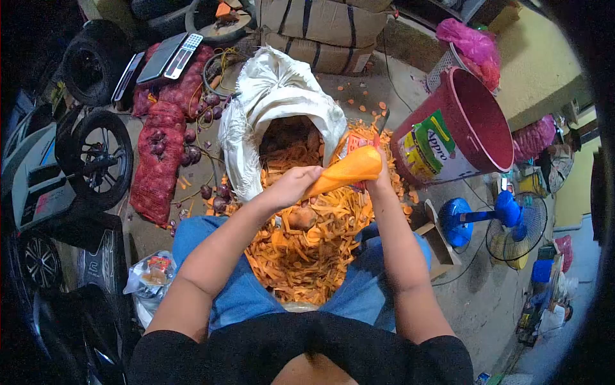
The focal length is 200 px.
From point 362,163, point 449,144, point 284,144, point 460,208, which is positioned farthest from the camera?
point 460,208

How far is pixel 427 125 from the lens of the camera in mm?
619

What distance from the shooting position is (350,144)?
1.275ft

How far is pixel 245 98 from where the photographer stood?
564 mm

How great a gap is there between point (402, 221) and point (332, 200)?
33.9 centimetres

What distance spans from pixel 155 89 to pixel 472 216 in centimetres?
203.4

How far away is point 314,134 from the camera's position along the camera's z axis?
745 mm

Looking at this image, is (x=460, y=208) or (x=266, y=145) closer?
(x=266, y=145)

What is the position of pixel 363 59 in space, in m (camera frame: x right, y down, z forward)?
(0.318, -0.749, 0.859)

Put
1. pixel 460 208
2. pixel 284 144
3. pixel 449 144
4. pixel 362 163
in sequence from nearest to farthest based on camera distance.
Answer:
pixel 362 163 < pixel 449 144 < pixel 284 144 < pixel 460 208

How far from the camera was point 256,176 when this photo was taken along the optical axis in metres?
0.663

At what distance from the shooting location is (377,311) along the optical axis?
0.356 metres

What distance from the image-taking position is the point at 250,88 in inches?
22.44

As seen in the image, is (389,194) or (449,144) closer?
(389,194)

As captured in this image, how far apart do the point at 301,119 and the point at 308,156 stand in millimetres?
168

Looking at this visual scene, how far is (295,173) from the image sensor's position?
0.320 metres

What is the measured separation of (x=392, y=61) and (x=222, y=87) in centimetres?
115.8

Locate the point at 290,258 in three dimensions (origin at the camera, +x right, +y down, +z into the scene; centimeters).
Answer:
(-5.1, 20.5, 63.8)

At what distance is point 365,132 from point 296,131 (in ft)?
1.271

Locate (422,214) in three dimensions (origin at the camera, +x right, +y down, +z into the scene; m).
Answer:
(0.627, 0.096, 0.926)

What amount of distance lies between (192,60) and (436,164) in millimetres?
1311

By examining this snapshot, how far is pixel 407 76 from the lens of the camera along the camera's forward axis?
109.0 centimetres
